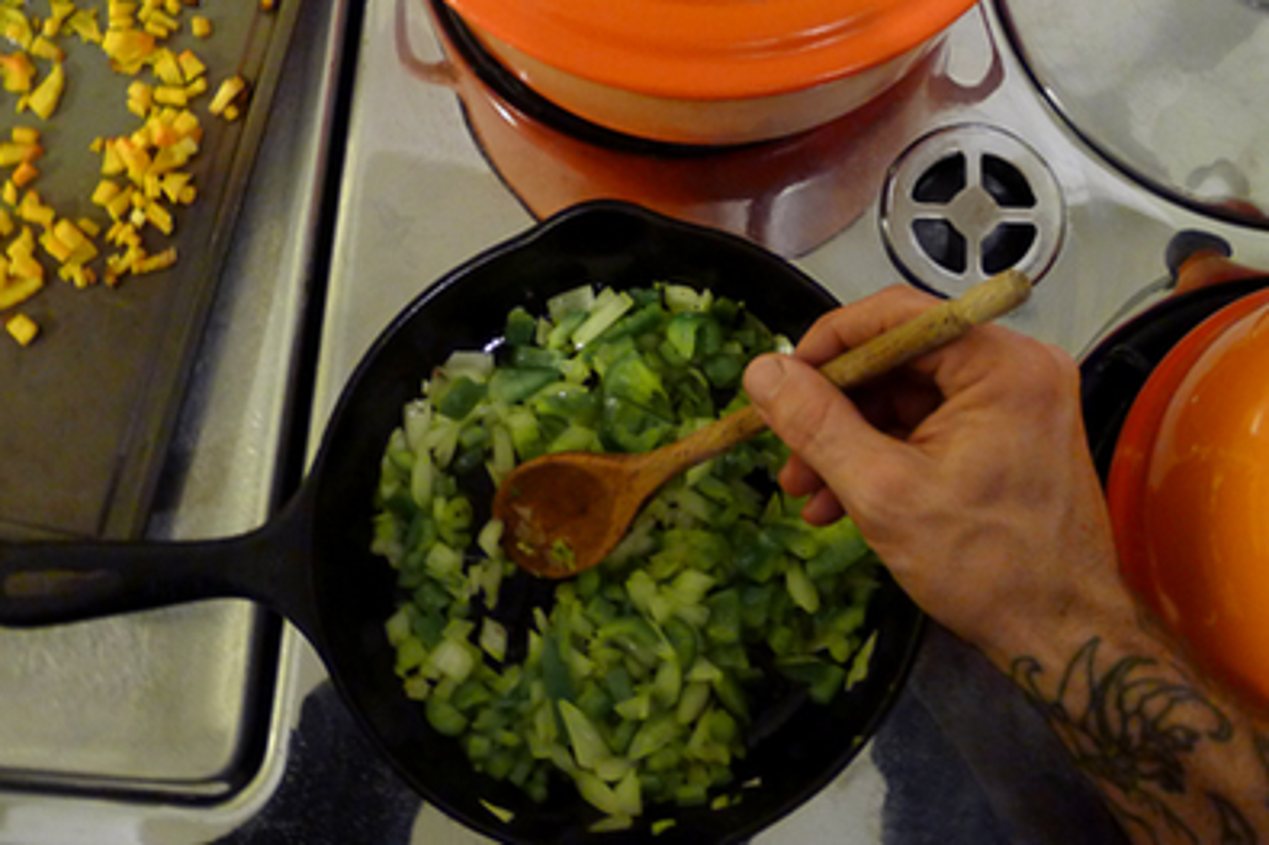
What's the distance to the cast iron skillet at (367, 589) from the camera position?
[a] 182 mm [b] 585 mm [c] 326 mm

[b]

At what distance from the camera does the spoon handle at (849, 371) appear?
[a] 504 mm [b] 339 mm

[a]

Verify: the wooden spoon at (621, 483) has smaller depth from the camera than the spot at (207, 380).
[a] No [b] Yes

[b]

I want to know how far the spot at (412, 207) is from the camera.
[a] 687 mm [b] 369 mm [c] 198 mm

[a]

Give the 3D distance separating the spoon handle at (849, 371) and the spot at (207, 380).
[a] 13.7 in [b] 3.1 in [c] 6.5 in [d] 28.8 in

[a]

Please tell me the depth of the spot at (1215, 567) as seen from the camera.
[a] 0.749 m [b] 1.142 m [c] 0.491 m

[c]

